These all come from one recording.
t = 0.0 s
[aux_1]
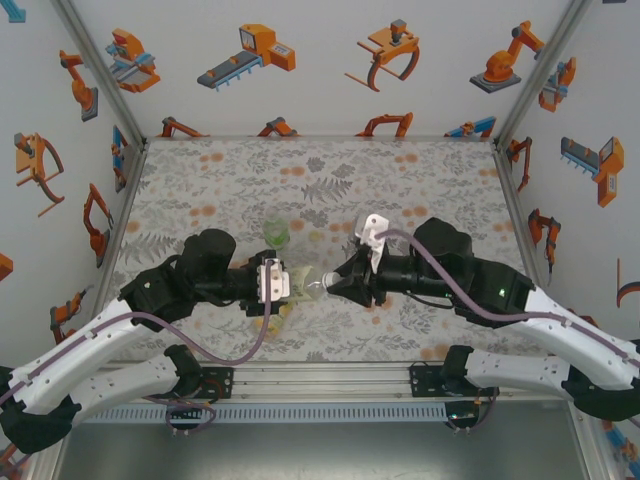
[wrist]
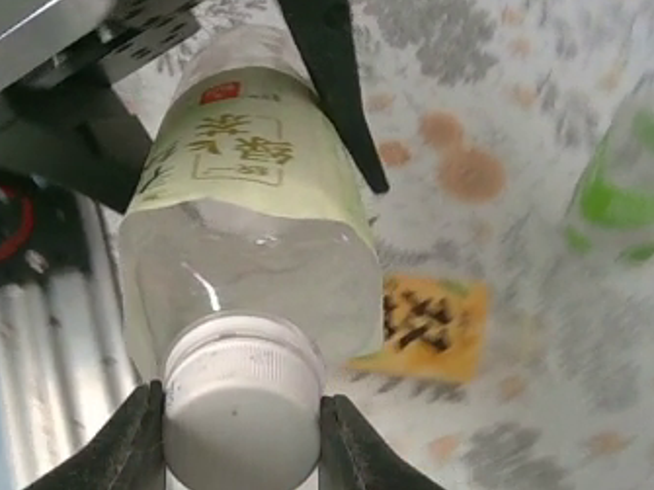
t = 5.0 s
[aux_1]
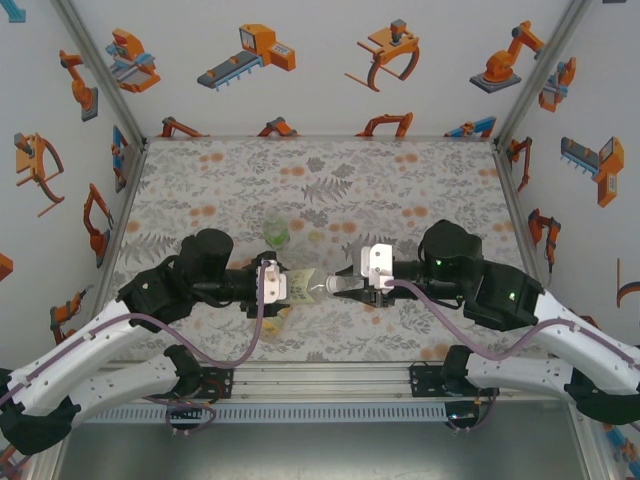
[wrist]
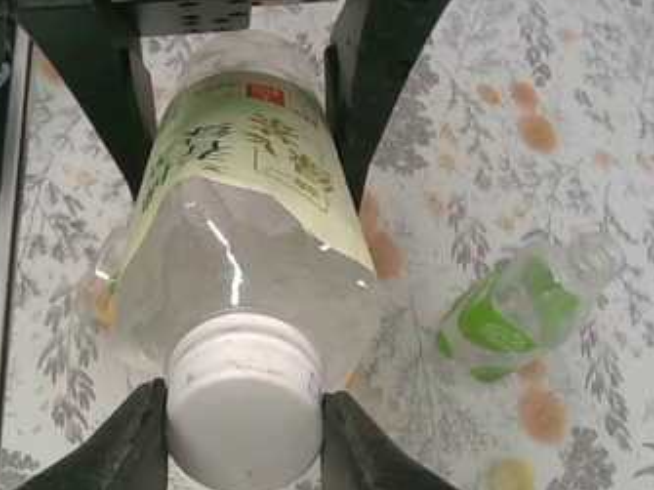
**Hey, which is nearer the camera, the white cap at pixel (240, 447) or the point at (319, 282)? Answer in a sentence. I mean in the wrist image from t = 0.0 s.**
The nearer one is the white cap at pixel (240, 447).

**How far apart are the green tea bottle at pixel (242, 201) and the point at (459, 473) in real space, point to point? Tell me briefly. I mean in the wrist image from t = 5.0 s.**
Close to 0.414 m.

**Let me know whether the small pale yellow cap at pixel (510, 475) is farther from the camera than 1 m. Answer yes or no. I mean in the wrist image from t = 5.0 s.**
No.

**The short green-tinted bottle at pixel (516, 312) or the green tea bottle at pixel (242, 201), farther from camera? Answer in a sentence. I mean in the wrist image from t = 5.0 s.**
The short green-tinted bottle is the more distant one.

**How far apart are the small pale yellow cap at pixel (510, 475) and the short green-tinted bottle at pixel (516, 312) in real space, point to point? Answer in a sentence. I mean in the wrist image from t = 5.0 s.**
I'd say 0.138 m.

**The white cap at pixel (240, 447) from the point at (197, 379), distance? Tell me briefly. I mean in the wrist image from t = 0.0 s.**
roughly 0.030 m

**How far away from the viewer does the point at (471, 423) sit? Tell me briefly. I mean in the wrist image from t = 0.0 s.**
Close to 0.472 m.

